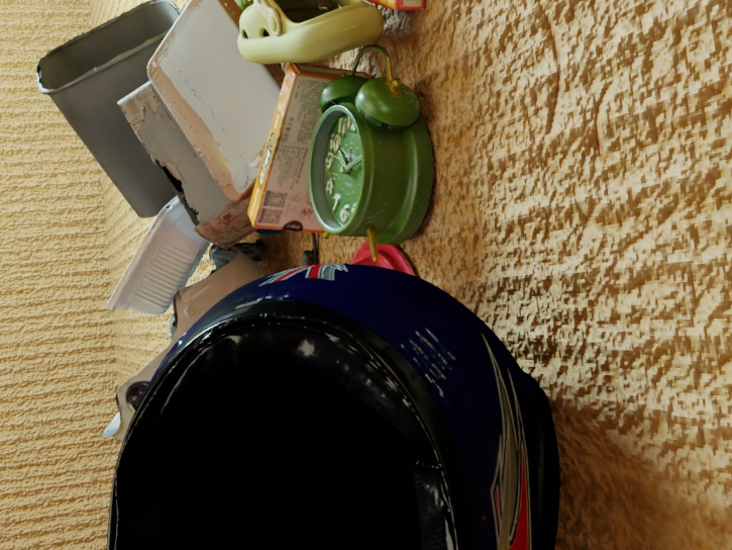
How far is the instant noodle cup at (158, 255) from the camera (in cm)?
105.8
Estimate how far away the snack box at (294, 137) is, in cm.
80.7
